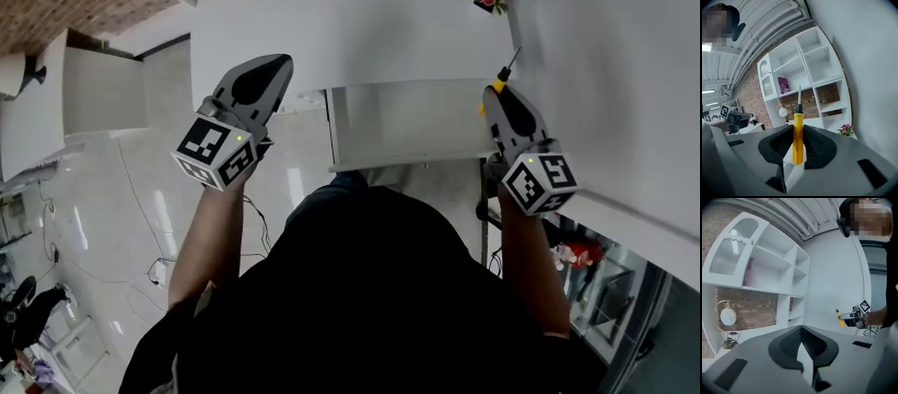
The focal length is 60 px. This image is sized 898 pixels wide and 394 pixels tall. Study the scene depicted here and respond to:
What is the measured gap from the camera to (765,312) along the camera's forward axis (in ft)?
2.283

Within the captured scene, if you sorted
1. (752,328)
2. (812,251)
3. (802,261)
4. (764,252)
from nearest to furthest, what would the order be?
(764,252)
(752,328)
(802,261)
(812,251)

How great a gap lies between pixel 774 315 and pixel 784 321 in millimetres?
279

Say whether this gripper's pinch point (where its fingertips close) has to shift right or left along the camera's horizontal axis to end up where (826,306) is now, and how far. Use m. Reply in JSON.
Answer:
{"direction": "right", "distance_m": 0.376}

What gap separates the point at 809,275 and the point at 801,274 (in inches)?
11.05

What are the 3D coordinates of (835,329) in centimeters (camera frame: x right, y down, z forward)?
(49.1, 46.1, 66.2)

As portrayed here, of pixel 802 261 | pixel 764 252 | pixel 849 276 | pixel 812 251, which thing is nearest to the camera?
pixel 764 252

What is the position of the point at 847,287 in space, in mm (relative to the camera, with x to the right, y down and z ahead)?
(620, -114, 630)

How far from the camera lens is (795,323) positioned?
33.88 inches

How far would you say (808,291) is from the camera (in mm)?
1007

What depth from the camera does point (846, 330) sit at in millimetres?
569

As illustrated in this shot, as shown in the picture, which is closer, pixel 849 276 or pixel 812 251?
pixel 849 276

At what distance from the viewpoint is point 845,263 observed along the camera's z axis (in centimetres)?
64.6

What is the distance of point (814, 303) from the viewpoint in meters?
0.908

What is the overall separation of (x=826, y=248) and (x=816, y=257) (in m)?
0.261

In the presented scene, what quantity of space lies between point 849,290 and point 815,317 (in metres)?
0.631

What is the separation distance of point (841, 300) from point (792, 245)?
0.969 meters

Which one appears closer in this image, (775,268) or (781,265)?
(781,265)

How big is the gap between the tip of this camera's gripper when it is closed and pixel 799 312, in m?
0.748

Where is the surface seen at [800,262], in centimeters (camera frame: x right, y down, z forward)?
(1.0, -58.3, 92.1)

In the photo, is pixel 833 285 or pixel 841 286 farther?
pixel 833 285

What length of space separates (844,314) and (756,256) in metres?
0.835

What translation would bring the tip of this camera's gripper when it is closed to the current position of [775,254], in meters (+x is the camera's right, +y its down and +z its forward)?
(-0.230, -0.422, 0.314)

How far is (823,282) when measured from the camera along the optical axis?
0.845 meters

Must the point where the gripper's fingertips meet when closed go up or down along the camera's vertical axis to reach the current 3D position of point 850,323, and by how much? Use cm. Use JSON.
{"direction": "down", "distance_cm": 11.0}

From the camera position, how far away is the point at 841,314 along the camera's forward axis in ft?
2.123

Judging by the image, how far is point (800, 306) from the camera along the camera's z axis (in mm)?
840
